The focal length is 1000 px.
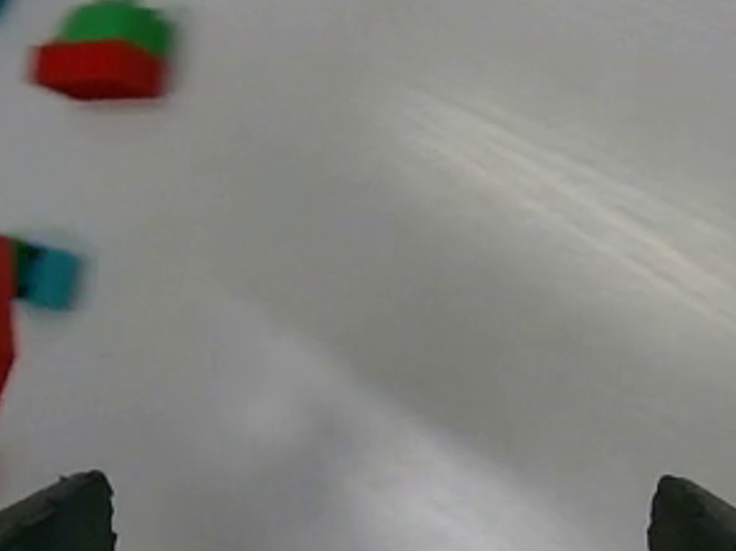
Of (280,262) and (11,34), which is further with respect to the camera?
(11,34)

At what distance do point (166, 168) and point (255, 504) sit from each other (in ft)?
0.572

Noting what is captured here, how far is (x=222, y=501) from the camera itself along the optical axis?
1.491 ft

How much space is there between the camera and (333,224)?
1.475 ft

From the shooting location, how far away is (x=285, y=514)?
436 mm

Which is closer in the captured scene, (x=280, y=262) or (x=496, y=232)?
(x=496, y=232)

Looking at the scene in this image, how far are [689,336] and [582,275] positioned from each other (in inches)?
1.89

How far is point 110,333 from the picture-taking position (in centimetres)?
50.9

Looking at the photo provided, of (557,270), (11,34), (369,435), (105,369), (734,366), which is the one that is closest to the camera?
(734,366)

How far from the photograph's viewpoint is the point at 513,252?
1.320ft

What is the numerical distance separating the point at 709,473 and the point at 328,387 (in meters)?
0.167

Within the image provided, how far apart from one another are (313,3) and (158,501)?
24.5cm

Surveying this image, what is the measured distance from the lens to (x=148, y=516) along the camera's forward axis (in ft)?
1.560

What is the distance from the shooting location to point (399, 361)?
1.378ft

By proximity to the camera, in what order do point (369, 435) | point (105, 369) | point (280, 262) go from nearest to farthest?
1. point (369, 435)
2. point (280, 262)
3. point (105, 369)

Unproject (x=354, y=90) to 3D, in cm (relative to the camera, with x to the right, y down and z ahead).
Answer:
(-0.6, -8.2, 45.7)

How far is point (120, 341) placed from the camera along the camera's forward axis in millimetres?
504

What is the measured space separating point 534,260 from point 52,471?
0.911ft

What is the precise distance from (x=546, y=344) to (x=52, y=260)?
26.3 centimetres

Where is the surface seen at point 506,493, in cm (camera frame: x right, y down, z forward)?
(5.4, 8.6, 38.5)

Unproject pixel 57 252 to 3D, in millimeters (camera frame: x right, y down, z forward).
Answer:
(-157, -10, 514)

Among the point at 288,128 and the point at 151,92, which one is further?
the point at 151,92

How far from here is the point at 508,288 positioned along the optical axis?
401 mm
